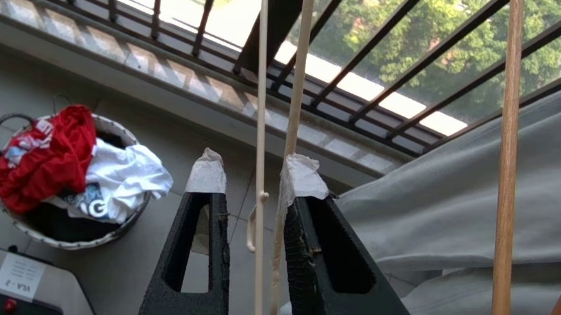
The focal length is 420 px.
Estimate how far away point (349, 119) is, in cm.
121.6
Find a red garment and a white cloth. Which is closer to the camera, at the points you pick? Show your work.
Red garment: pixel (50, 170), depth: about 93.0 cm
White cloth: pixel (419, 213), depth: about 67.5 cm
Depths: 67.5 < 93.0
Closer: white cloth
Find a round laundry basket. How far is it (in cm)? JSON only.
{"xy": [112, 132], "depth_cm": 110.8}
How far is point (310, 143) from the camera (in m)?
1.24
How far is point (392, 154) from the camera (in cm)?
126.9
